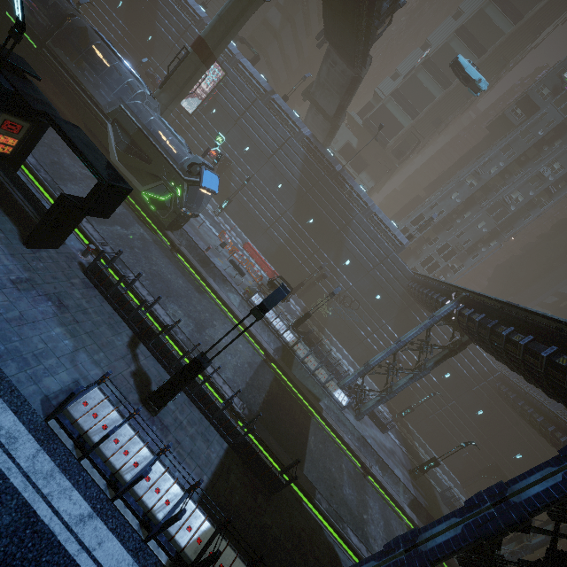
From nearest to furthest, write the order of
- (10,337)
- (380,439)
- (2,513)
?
(2,513) → (10,337) → (380,439)

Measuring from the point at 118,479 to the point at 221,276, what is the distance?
15407 mm

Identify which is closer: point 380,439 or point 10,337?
point 10,337

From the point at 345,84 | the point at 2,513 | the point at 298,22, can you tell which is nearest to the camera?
the point at 2,513

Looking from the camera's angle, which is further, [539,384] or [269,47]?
[269,47]

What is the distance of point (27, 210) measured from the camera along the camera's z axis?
9.40 meters

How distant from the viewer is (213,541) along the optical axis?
696 cm

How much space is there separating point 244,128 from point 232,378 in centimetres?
3024

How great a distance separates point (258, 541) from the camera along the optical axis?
8.68 metres

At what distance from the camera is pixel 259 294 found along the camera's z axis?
22141 mm

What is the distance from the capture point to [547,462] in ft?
25.9

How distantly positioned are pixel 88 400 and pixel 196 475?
3.96 meters

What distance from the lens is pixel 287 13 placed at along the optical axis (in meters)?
44.8

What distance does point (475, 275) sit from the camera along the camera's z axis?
75000 millimetres

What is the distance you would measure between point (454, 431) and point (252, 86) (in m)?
47.6

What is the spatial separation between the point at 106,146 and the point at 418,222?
4210cm

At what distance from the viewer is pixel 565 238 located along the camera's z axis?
172ft

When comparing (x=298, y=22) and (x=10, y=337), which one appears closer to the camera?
(x=10, y=337)

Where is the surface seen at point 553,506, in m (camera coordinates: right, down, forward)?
(6.88, 5.68, 7.23)

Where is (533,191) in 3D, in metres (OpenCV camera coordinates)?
(36.39, -13.33, 41.22)

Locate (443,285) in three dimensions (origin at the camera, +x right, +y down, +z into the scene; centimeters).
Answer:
(1381, 19, 2448)

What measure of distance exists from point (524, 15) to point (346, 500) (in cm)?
6520

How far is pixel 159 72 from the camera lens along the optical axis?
35.0 meters
